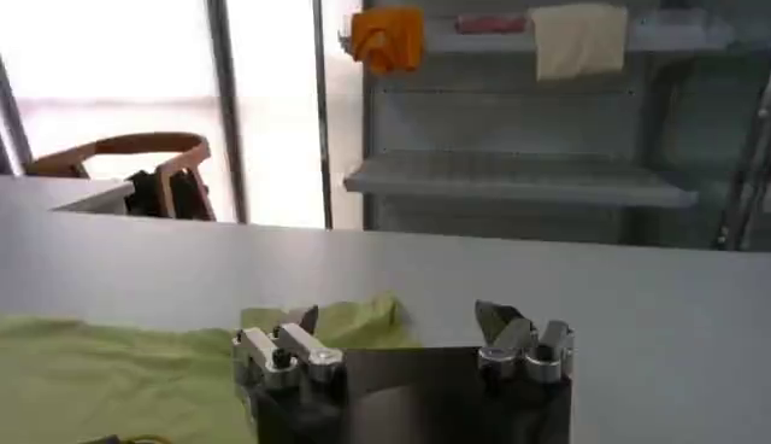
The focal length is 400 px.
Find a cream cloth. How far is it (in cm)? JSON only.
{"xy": [580, 29], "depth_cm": 91.0}
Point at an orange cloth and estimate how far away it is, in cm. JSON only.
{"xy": [387, 33], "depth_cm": 97.1}
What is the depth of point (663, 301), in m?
0.40
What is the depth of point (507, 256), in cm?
49.6
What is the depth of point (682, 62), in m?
1.16
